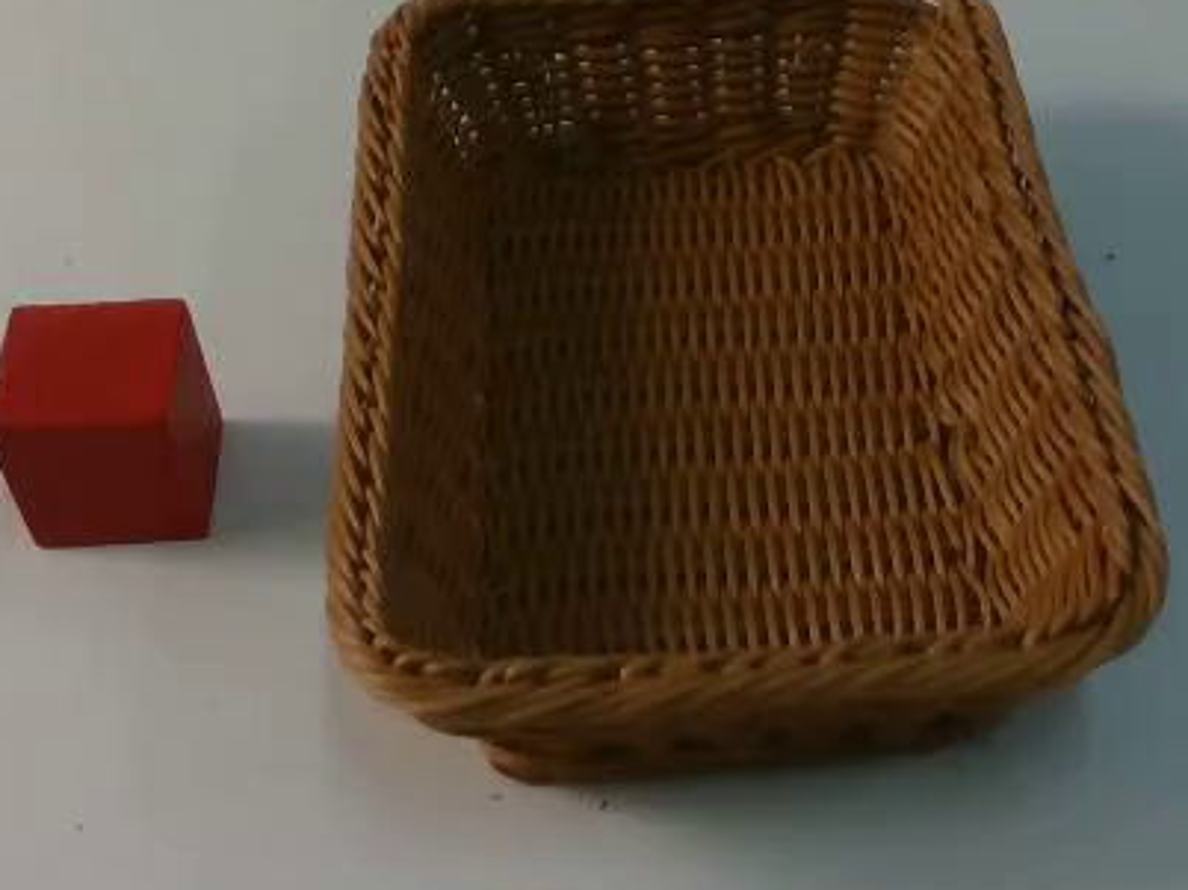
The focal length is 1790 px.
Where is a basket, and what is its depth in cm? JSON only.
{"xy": [740, 356], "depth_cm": 55.7}
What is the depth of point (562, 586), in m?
0.50
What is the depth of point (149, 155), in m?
0.65
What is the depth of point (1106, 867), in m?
0.44
